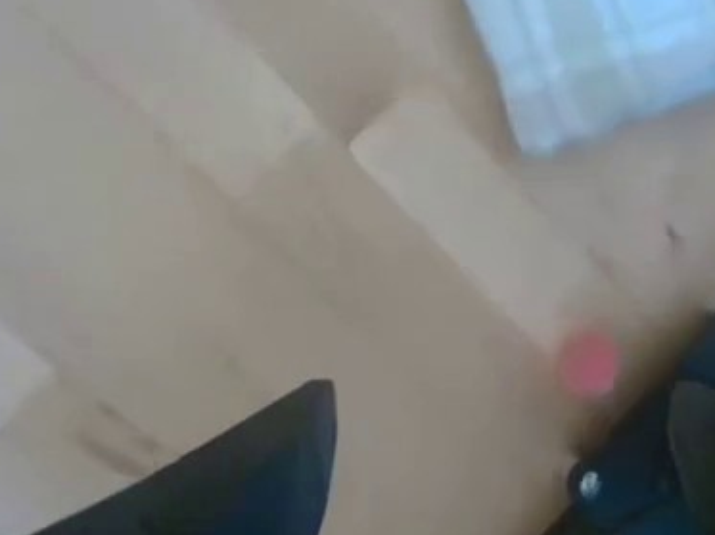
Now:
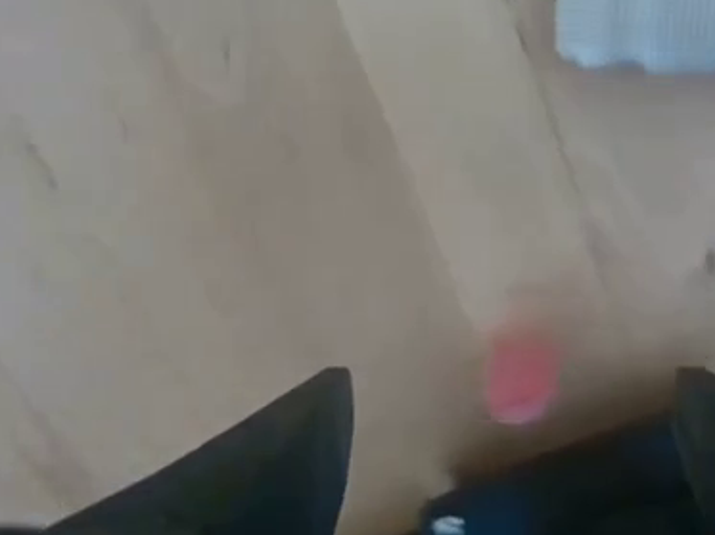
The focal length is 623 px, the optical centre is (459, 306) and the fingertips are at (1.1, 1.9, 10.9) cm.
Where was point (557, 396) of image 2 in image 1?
[616, 368]
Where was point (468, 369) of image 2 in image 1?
[551, 374]
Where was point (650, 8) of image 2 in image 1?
[570, 101]
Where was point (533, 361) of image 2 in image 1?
[592, 352]
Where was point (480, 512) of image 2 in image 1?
[607, 465]
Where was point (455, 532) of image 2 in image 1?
[594, 485]
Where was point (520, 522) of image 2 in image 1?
[639, 455]
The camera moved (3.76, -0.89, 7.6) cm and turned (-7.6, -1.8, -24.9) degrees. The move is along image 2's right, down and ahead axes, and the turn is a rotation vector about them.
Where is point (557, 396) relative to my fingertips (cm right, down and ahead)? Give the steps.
In image 1: (616, 368)
Lens distortion: small
With the camera's turn undone = (616, 368) rotated by (7.6, 1.8, 24.9) degrees = (611, 352)
Parallax in x = 611 - 557 = 54 px
Pixels from centre = 611 - 459 = 152 px
Depth = (focal length * move right - pixels from centre * move ahead) / parallax = (623 * 3.76 - 152 * 7.6) / 54 = (2342.48 - 1155.2) / 54 = 1187.28 / 54 = 22.0 cm
Right of the camera = (x - centre x) * depth / focal length = (557 - 459) * 22.0 / 623 = 3.5 cm
Down from the camera = (y - centre y) * depth / focal length = (396 - 306) * 22.0 / 623 = 3.2 cm
Offset = (right, down, depth) - fingertips = (3.5, 3.2, 22.0) - (1.1, 1.9, 10.9) = (2.4, 1.3, 11.1) cm
Is that point where the fingertips would close? no
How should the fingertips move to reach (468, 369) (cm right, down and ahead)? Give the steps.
In image 1: (551, 374)
Lens distortion: small
With the camera's turn undone = (551, 374) rotated by (7.6, 1.8, 24.9) degrees = (550, 330)
Parallax in x = 550 - 468 = 82 px
Pixels from centre = 550 - 459 = 91 px
Depth = (focal length * move right - pixels from centre * move ahead) / parallax = (623 * 3.76 - 91 * 7.6) / 82 = (2342.48 - 691.6) / 82 = 1650.88 / 82 = 20.1 cm
Right of the camera = (x - centre x) * depth / focal length = (468 - 459) * 20.1 / 623 = 0.3 cm
Down from the camera = (y - centre y) * depth / focal length = (369 - 306) * 20.1 / 623 = 2.0 cm
Offset = (right, down, depth) - fingertips = (0.3, 2.0, 20.1) - (1.1, 1.9, 10.9) = (-0.8, 0.1, 9.2) cm
Is that point where the fingertips would close? no
